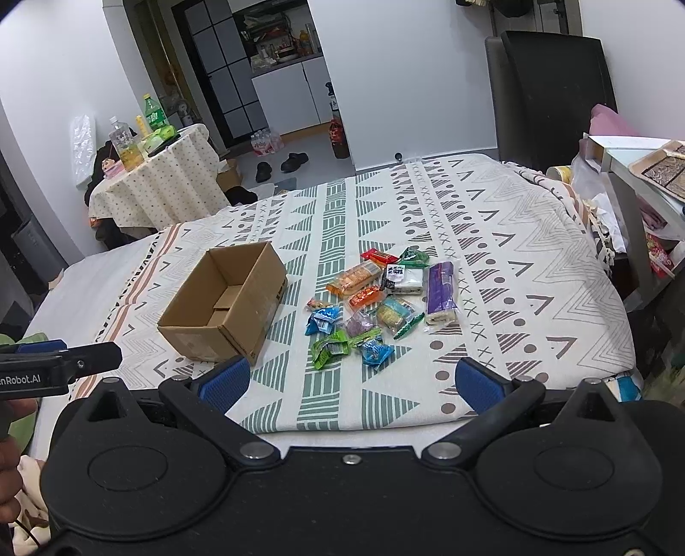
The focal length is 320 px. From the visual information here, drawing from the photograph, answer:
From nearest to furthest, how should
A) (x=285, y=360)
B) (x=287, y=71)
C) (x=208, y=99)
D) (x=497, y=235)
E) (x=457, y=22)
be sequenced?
1. (x=285, y=360)
2. (x=497, y=235)
3. (x=457, y=22)
4. (x=287, y=71)
5. (x=208, y=99)

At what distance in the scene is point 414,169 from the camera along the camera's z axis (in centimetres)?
81.6

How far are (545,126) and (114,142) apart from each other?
1400 mm

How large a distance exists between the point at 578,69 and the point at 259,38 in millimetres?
3059

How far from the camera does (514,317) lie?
41.3 cm

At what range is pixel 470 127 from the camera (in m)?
1.61

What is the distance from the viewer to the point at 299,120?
271.9 cm

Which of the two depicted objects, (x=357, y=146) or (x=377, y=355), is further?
(x=357, y=146)

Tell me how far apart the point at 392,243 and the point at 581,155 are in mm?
531

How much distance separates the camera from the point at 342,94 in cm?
150.6

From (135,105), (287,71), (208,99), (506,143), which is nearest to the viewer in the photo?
(506,143)

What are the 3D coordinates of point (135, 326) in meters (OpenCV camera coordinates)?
(-0.528, 0.112, 0.647)

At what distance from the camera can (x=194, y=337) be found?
17.24 inches

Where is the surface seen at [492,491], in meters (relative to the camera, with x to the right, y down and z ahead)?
(0.024, 0.036, 0.042)

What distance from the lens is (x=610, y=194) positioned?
1.178 feet

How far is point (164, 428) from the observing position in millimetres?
56

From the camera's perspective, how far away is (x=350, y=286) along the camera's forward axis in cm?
53.0

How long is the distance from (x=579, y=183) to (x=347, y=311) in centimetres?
55.9

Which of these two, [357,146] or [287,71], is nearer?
[357,146]

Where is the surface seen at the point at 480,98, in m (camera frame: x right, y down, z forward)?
(0.733, -1.031, 1.480)

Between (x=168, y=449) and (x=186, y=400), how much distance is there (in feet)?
0.08

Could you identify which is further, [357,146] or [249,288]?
[357,146]

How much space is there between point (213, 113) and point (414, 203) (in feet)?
11.09
